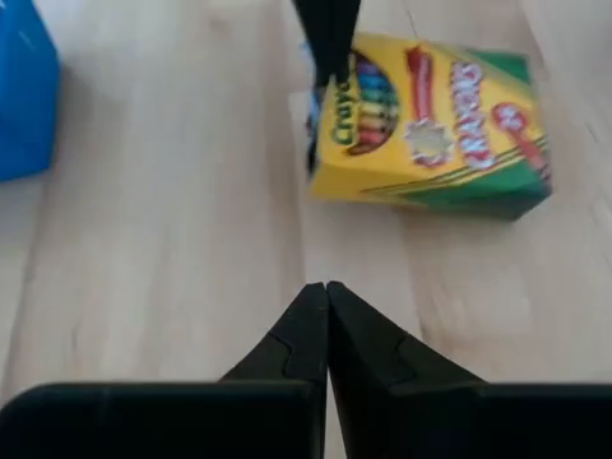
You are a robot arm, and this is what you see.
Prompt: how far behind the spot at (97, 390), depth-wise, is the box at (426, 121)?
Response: ~0.133 m.

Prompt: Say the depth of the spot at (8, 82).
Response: ~0.195 m.

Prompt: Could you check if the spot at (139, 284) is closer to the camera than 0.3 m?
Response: Yes.

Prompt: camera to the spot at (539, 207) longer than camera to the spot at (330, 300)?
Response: Yes.

